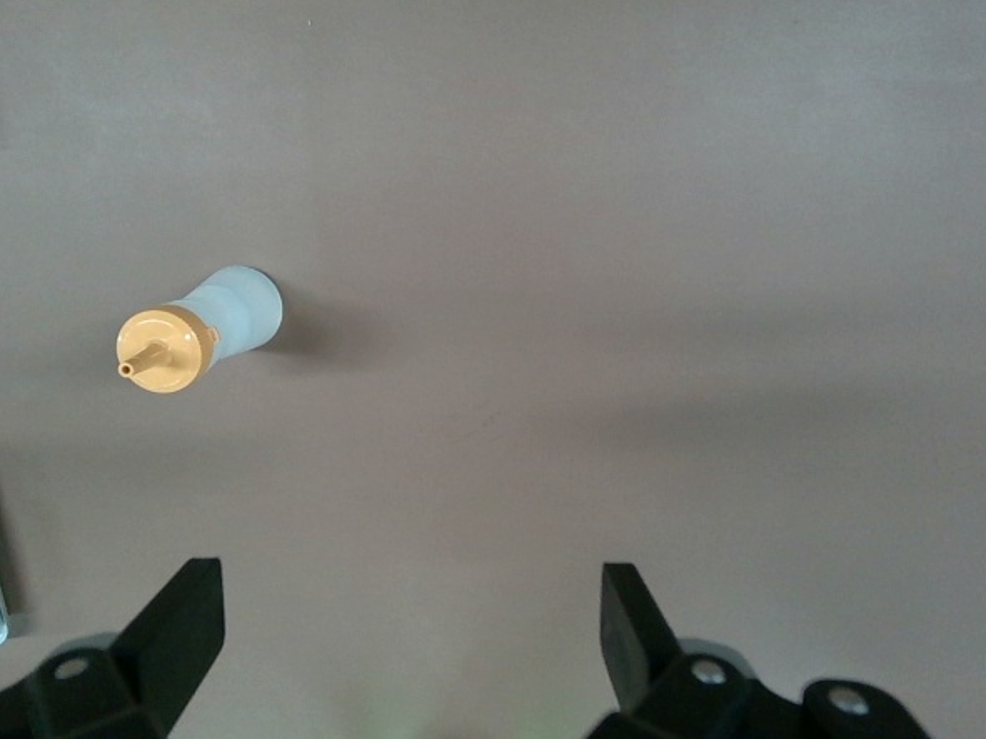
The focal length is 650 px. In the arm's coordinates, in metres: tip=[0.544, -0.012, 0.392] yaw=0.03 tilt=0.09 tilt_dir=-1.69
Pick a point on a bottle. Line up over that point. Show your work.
Bottle: at (231, 314)
Going straight down, the gripper lands at: (447, 318)
Error right in the image: about -0.144 m
Error up in the image: about 0.023 m
Image right, in the arm's axes = (cos(yaw), sin(yaw)) = (cos(0.03), sin(0.03)) = (1.000, 0.030)
Image up, in the arm's axes = (-sin(yaw), cos(yaw)) = (-0.030, 1.000)
Move = error right * image right + error up * image up = -0.144 * (1.000, 0.030) + 0.023 * (-0.030, 1.000) = (-0.145, 0.019) m
New position = tip + move = (0.544, -0.012) + (-0.145, 0.019) = (0.399, 0.007) m
Length of the move = sqrt((-0.145)^2 + 0.019^2) = 0.146 m
Lined up before moving (within 0.02 m)? 0.146 >= 0.02, so no
